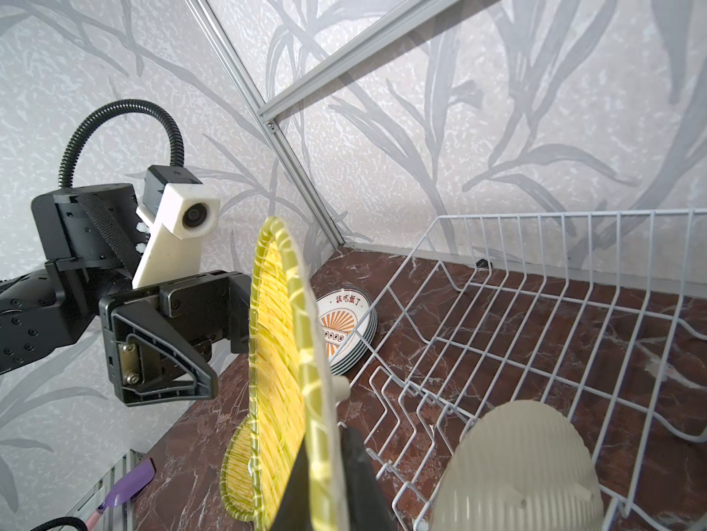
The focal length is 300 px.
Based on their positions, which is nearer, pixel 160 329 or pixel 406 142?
pixel 160 329

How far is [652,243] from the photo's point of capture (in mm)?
380

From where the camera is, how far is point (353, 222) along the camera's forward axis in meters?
0.837

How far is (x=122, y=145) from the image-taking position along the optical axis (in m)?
0.590

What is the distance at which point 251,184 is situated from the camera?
766 mm

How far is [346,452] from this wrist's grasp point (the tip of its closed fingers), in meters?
0.018

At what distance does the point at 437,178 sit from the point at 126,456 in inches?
34.93

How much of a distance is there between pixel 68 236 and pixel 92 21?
0.593 meters

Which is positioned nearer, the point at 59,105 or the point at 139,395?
the point at 139,395

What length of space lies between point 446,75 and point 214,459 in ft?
2.296

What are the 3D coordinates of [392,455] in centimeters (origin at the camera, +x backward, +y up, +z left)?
(-39.1, -23.0, -4.9)

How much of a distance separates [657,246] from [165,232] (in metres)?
0.544

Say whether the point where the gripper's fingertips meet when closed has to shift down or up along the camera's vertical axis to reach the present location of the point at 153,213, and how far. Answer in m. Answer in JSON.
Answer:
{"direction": "up", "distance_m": 0.085}

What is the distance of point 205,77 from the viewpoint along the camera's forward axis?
2.201 ft

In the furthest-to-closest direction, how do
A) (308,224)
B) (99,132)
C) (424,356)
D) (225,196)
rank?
(308,224) → (225,196) → (99,132) → (424,356)

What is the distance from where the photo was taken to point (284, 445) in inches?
6.09

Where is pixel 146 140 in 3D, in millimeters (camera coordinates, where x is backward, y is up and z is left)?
(-614, 255, 454)

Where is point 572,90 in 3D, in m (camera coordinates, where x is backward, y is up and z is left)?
(-0.359, 0.184, -0.244)

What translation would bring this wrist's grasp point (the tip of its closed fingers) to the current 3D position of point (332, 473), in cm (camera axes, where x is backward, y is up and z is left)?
(3.5, 1.2, -0.3)

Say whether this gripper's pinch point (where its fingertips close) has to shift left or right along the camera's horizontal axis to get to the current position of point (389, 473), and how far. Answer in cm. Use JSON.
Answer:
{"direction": "right", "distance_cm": 5.1}

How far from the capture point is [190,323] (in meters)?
0.226

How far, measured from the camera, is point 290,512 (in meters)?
0.061

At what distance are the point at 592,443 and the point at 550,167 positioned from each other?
1.011 feet

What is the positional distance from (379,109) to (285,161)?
1.156 feet

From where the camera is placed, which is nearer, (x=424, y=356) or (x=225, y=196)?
(x=424, y=356)

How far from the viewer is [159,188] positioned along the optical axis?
0.608 feet

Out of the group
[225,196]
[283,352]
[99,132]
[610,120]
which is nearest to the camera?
[283,352]
